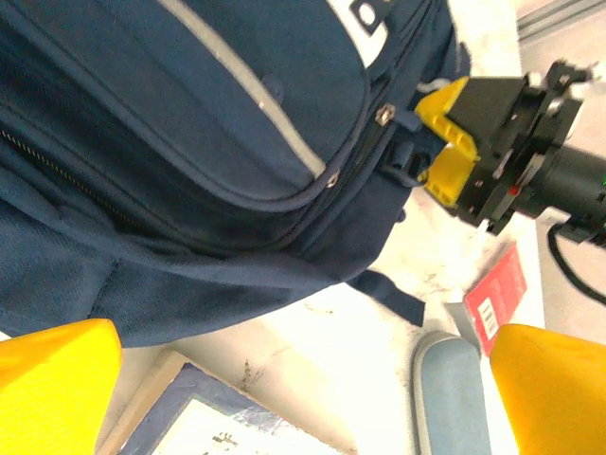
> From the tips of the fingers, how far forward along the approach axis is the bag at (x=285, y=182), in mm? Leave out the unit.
105
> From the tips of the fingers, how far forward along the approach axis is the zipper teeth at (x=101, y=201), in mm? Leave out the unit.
67
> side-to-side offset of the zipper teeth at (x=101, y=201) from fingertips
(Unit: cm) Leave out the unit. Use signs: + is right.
-8.5
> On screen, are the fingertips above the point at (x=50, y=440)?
yes
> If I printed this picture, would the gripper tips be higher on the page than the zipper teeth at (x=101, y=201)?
no
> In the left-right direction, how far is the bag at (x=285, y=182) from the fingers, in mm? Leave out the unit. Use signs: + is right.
-11
